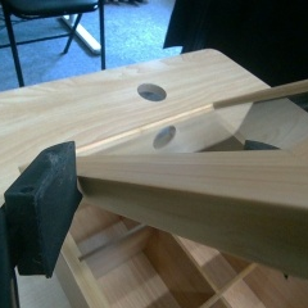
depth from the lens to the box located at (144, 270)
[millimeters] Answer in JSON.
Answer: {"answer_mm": 261}
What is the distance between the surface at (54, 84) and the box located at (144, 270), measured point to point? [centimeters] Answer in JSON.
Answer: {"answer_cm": 31.0}
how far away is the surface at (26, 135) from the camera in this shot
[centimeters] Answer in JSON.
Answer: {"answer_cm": 34.3}
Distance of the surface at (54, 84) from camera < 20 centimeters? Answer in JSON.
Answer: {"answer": false}
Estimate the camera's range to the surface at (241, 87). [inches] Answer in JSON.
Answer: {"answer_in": 21.2}
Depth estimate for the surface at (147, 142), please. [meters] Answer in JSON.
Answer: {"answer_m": 0.274}
